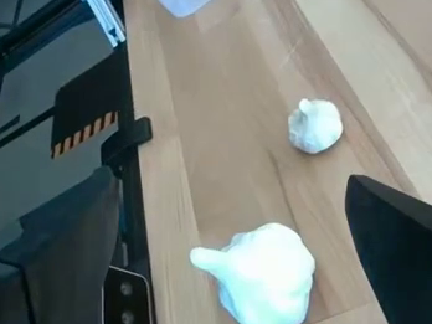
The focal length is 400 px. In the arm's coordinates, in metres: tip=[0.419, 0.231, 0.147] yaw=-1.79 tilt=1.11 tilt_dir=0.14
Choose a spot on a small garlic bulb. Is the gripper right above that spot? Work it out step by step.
Small garlic bulb: at (313, 126)
Spot straight below the gripper: (390, 296)
Gap right in the image ~ -0.015 m
Gap up in the image ~ 0.099 m
Image right, in the arm's axes = (cos(yaw), sin(yaw)) = (cos(-1.79), sin(-1.79)) = (-0.217, -0.976)
Image up, in the arm's axes = (-sin(yaw), cos(yaw)) = (0.976, -0.217)
Move = gap right * image right + gap up * image up = -0.015 * (-0.217, -0.976) + 0.099 * (0.976, -0.217) = (0.100, -0.007) m
Target = tip + move = (0.419, 0.231) + (0.100, -0.007) = (0.519, 0.224) m
Length of the move = sqrt(0.100**2 + (-0.007)**2) = 0.100 m
Lined up (within 0.02 m)? 0.100 >= 0.02, so no
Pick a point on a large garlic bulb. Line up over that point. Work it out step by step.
Large garlic bulb: at (261, 271)
Spot straight below the gripper: (390, 296)
Gap right in the image ~ -0.047 m
Gap up in the image ~ 0.009 m
Image right, in the arm's axes = (cos(yaw), sin(yaw)) = (cos(-1.79), sin(-1.79)) = (-0.217, -0.976)
Image up, in the arm's axes = (-sin(yaw), cos(yaw)) = (0.976, -0.217)
Move = gap right * image right + gap up * image up = -0.047 * (-0.217, -0.976) + 0.009 * (0.976, -0.217) = (0.019, 0.044) m
Target = tip + move = (0.419, 0.231) + (0.019, 0.044) = (0.438, 0.275) m
Length of the move = sqrt(0.019**2 + 0.044**2) = 0.048 m
Lined up before the move (within 0.02 m)? 0.048 >= 0.02, so no
